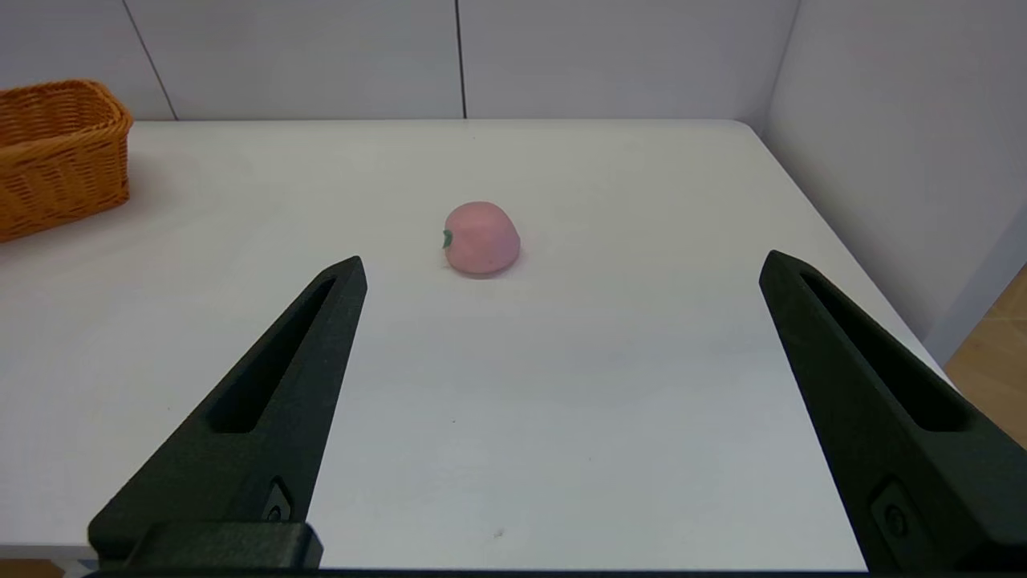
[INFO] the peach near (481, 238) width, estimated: 6.3 cm
